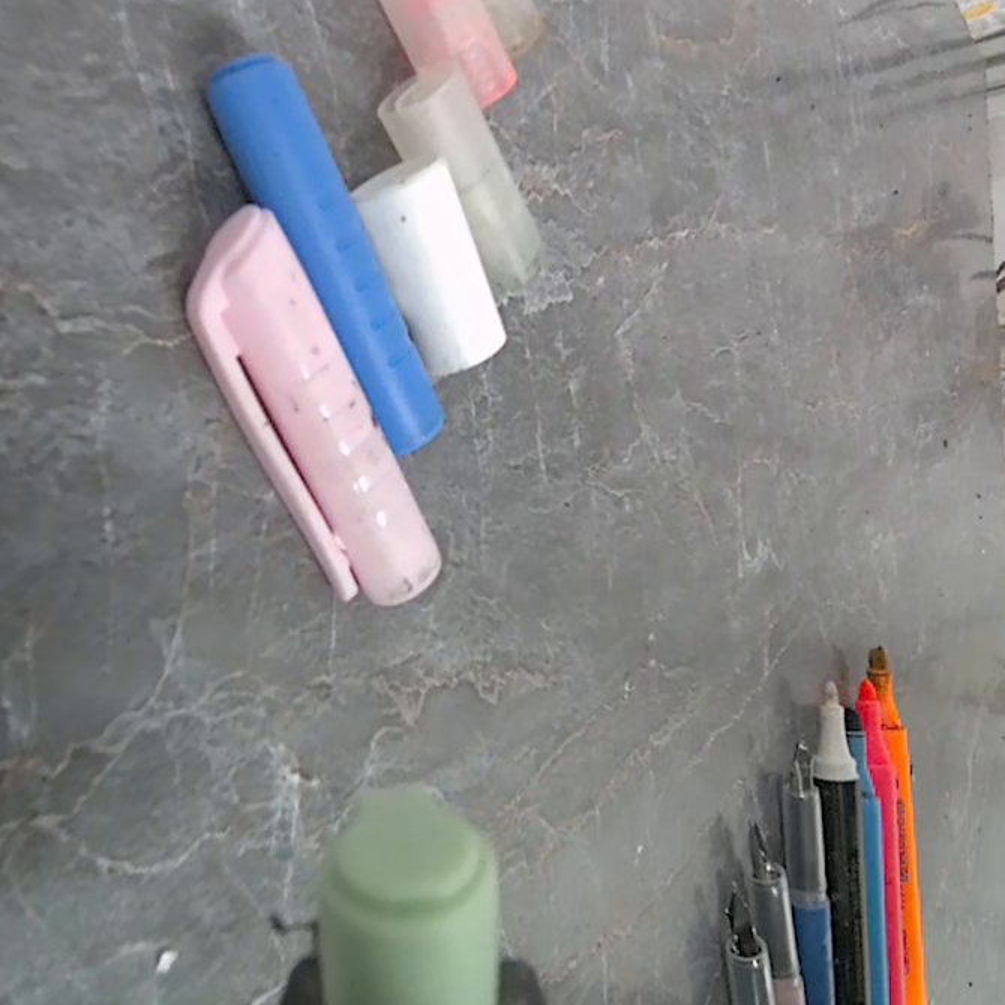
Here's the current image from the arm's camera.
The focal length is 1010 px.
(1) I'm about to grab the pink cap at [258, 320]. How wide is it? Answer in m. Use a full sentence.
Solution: The width of the pink cap at [258, 320] is 0.017 meters.
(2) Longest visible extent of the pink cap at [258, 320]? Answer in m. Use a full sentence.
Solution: Lengthwise, the pink cap at [258, 320] comes in at around 0.056 meters.
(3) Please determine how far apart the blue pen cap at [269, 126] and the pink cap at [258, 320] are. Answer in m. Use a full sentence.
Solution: The straight-line distance between the blue pen cap at [269, 126] and the pink cap at [258, 320] is 0.025 meters.
